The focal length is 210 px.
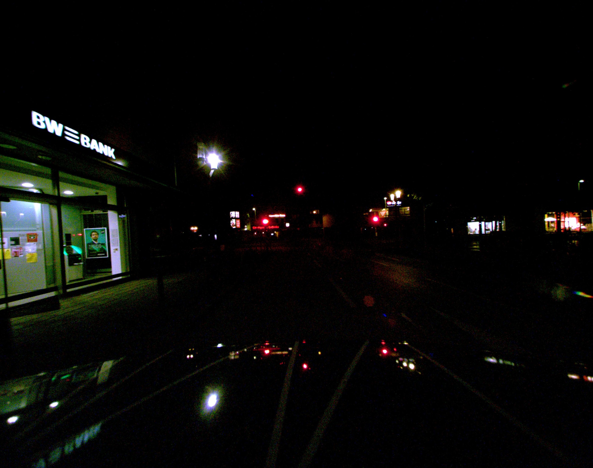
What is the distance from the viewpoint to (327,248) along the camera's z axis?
2436 centimetres

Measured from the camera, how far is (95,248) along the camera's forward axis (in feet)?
28.0

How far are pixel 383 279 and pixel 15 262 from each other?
1170 centimetres

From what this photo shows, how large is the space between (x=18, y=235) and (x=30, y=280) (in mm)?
1444

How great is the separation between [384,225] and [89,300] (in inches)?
1801

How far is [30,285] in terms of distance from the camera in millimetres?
6597

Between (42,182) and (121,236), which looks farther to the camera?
(121,236)

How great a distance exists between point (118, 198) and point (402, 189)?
4606 centimetres

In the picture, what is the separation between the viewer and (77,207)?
5.99 meters

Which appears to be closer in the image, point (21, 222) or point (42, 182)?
point (42, 182)

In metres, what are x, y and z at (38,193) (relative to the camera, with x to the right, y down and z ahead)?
(-8.53, -1.39, 6.85)

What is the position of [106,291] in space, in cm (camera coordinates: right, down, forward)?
(-625, 178, 680)

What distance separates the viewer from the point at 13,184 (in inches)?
223

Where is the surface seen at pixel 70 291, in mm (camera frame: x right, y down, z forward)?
(-6222, 1509, 5704)

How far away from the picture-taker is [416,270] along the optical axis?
859 centimetres

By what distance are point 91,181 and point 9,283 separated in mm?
3920

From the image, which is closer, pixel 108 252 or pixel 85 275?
pixel 108 252

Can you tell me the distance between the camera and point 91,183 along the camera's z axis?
255 inches

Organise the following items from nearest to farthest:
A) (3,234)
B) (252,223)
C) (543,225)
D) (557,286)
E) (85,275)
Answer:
(557,286) → (3,234) → (85,275) → (543,225) → (252,223)

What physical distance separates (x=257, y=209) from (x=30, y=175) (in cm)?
5017

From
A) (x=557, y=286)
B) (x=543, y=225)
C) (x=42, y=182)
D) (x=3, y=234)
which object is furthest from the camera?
(x=543, y=225)

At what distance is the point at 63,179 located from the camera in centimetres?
597

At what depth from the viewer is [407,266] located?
32.3ft
